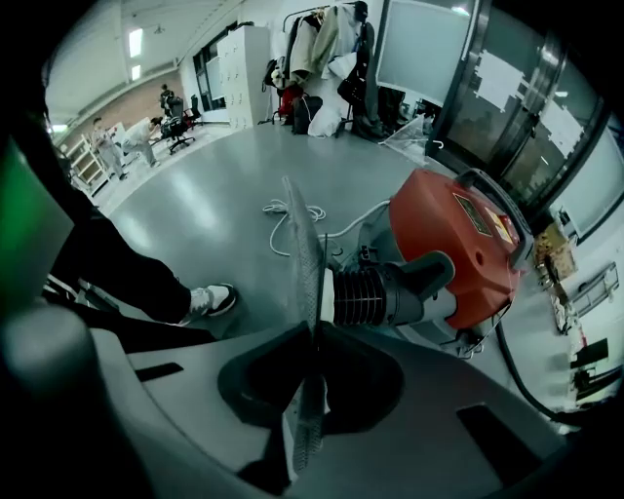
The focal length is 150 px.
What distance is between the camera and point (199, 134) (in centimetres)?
257.7

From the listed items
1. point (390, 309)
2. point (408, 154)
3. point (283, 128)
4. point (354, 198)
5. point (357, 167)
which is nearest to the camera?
point (390, 309)

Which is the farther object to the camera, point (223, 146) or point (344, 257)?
point (223, 146)

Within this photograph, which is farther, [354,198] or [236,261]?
[354,198]

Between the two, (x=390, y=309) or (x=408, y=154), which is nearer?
(x=390, y=309)

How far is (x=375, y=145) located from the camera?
4.266 ft

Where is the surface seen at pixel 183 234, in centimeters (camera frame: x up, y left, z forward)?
(8.0, 67.4, 61.4)

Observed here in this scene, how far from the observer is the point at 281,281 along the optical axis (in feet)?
1.712

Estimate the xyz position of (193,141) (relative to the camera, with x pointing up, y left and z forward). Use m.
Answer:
(2.394, 2.665, 2.265)

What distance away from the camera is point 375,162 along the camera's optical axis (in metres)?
1.064

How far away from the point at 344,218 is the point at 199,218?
768 mm

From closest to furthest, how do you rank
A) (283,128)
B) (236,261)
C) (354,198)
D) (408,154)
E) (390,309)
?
(390,309) → (236,261) → (354,198) → (408,154) → (283,128)

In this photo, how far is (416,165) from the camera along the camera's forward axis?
1148 mm

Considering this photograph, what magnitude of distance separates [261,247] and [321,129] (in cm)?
144.4

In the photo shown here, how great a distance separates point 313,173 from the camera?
2.947 feet

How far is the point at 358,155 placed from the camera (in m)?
1.108

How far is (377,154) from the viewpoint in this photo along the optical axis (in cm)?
116.4

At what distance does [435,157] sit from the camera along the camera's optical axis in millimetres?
1316

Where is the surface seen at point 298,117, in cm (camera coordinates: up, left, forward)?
(133.9, 15.3, 118.7)

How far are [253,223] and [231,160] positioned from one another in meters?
0.823

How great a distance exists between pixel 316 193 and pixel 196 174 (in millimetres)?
1007

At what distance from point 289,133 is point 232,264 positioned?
159.6cm

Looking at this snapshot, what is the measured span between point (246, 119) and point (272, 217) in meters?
2.411
